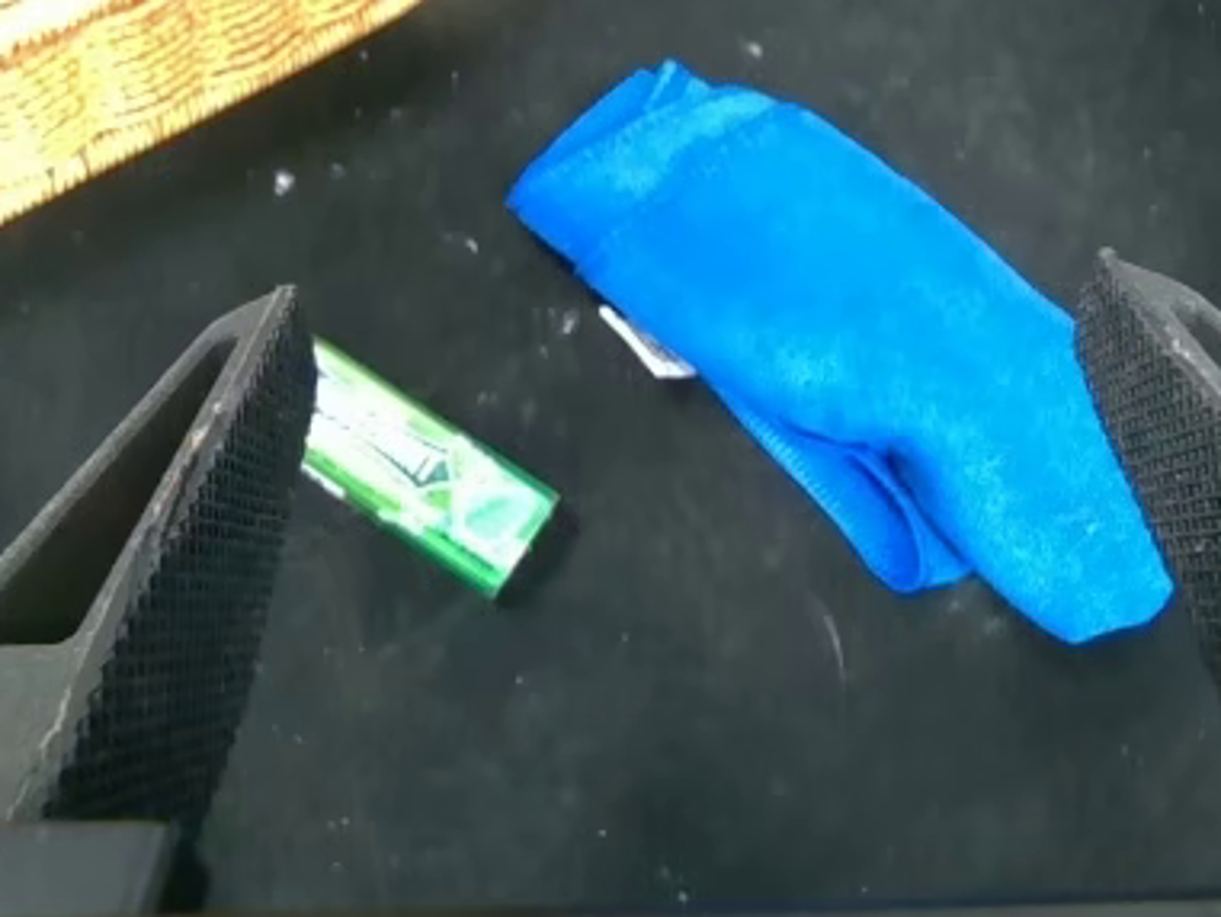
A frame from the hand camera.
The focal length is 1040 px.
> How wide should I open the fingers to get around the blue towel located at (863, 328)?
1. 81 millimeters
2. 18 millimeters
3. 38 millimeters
1
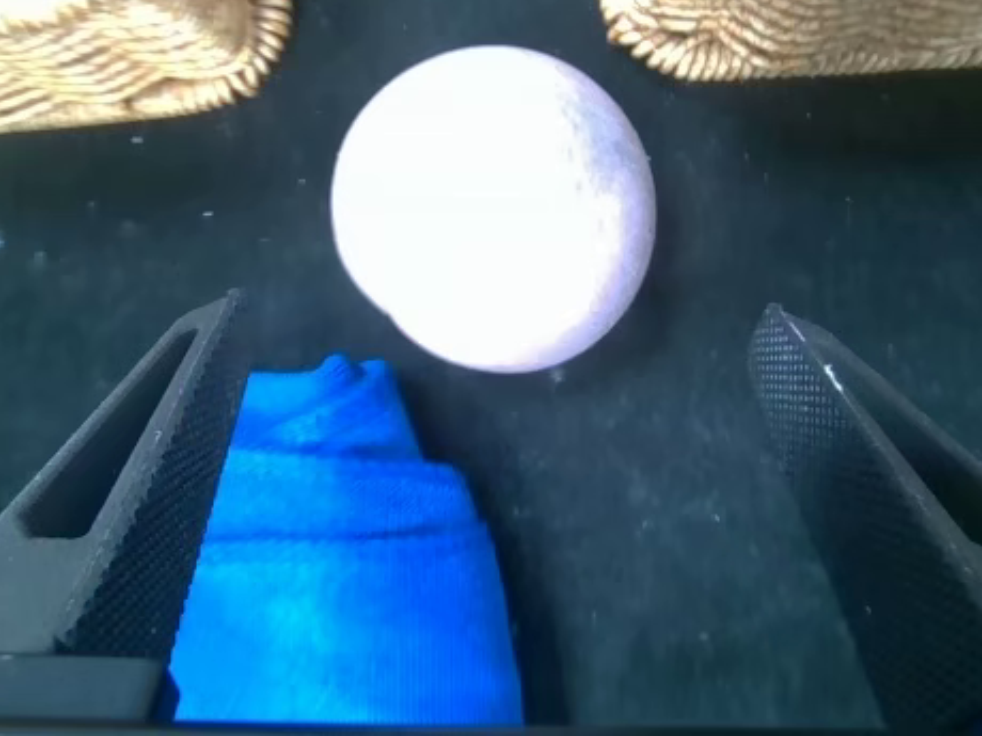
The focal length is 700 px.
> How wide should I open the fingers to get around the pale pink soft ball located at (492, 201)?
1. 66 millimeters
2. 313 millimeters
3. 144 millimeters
1
